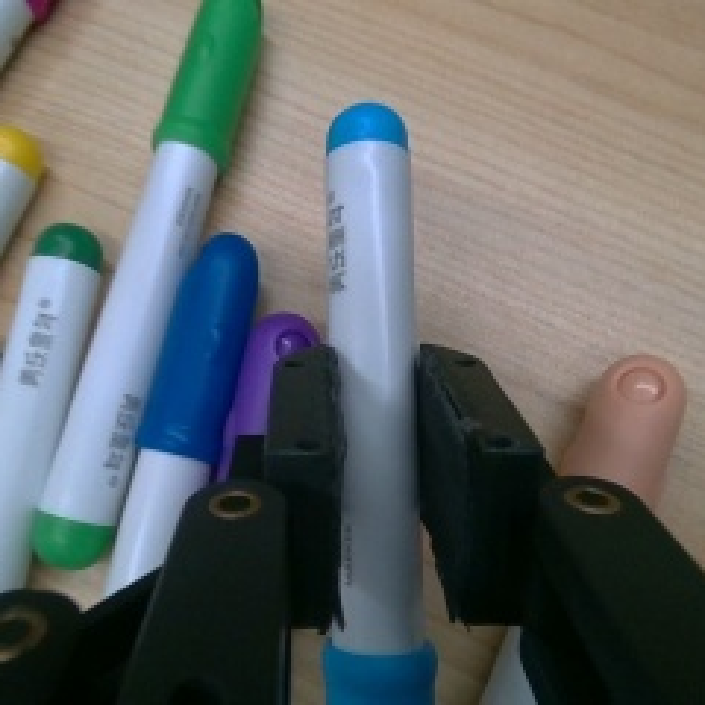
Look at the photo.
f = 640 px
Along its longest axis, the blue cap at pixel (212,309) measures 0.045 meters.
The blue cap at pixel (212,309) measures 0.015 meters across.
The image puts the blue cap at pixel (212,309) at a depth of 0.128 meters.
